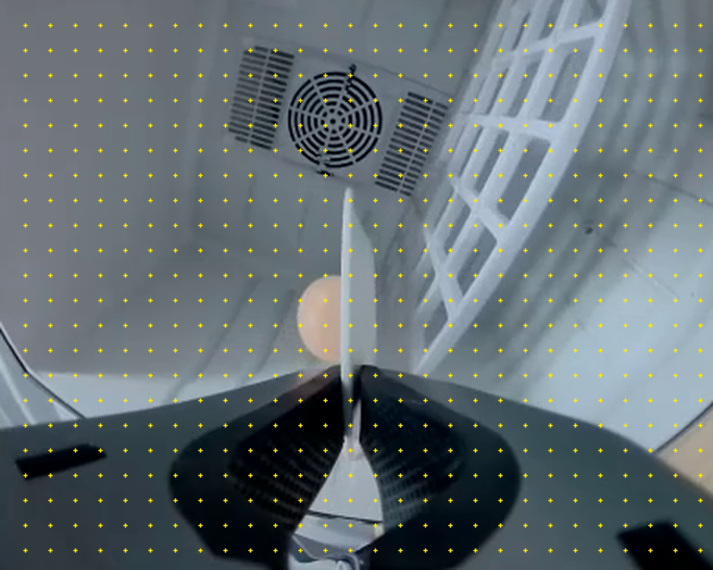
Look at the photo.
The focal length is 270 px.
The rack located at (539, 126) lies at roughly 0.065 metres from the camera.
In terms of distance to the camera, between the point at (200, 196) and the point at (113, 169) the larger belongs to the point at (200, 196).
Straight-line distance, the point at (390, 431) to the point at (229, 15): 0.303 metres.
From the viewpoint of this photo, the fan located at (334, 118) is 0.194 metres away.
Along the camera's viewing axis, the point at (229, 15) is 0.149 metres out.
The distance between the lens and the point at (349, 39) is 0.161 metres.
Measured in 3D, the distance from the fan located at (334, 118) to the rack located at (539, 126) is 0.173 metres.
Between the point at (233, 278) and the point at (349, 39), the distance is 0.245 metres.
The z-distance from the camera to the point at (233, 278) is 0.265 metres.
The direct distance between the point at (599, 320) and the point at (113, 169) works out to 0.388 metres.
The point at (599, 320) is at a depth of 0.181 metres.
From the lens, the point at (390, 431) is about 0.093 metres away.
